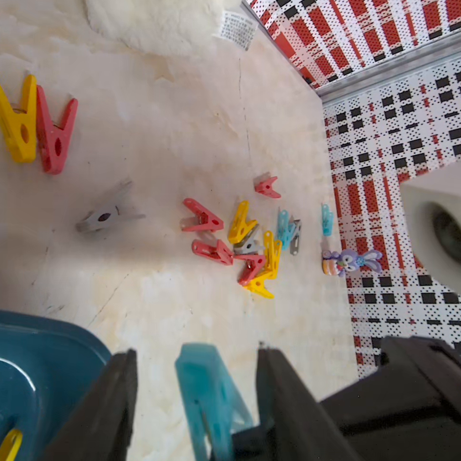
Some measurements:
Question: After trading the spots of the grey clothespin at (106, 215) and the light blue clothespin at (217, 412), which way would the light blue clothespin at (217, 412) have moved in the picture, right or left?
[a] right
[b] left
Answer: b

Question: If the wrist turned the camera away from the grey clothespin at (106, 215), would it be turning left or right?
[a] left
[b] right
Answer: b

Question: Which would a vertical shutter slit moving right-to-left across the frame expose last, the yellow clothespin at (17, 122) or the light blue clothespin at (217, 412)?
[a] the yellow clothespin
[b] the light blue clothespin
Answer: a

Question: Suppose a hand presses on the camera-view right side of the yellow clothespin at (17, 122) and shoves it sideways; will the yellow clothespin at (17, 122) go away from the gripper or toward the gripper?
[a] toward the gripper
[b] away from the gripper
Answer: b

Question: Suppose the light blue clothespin at (217, 412) and the grey clothespin at (106, 215) traded spots. Would the light blue clothespin at (217, 412) then be nearer the camera than the grey clothespin at (106, 215)?
[a] yes
[b] no
Answer: b

